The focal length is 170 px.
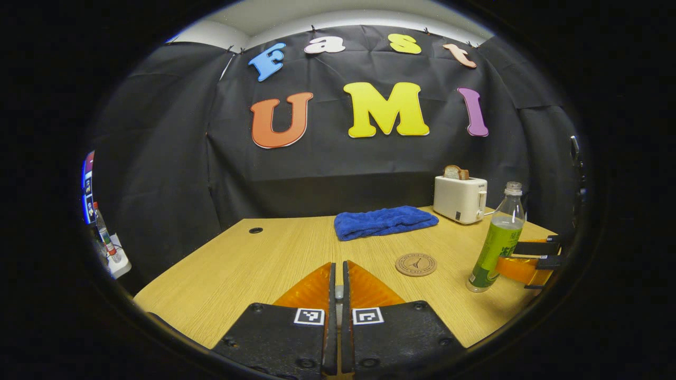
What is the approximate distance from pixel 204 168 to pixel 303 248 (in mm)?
662

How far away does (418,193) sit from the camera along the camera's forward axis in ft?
2.048

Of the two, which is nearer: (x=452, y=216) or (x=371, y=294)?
(x=371, y=294)

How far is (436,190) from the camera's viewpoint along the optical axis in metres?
0.548

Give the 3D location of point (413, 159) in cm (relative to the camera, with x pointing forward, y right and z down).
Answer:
(59.3, 29.8, -15.3)

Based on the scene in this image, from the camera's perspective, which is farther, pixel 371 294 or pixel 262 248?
pixel 262 248

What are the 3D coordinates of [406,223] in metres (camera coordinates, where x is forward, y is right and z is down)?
(0.452, 0.201, 0.095)

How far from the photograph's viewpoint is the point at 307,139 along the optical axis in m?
0.640

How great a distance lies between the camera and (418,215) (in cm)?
47.5

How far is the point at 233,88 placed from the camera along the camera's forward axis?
60.7cm

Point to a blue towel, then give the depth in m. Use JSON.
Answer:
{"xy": [384, 220], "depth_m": 0.481}

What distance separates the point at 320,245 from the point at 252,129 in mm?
640

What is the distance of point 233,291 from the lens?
0.219m

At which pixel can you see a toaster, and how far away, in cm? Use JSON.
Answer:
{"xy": [459, 199], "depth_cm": 41.7}

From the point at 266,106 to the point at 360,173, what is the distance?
566 millimetres

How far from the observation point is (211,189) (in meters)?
0.652

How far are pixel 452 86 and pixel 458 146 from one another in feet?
1.164

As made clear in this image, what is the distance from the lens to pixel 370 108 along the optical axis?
591 millimetres

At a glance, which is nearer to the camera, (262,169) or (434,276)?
(434,276)
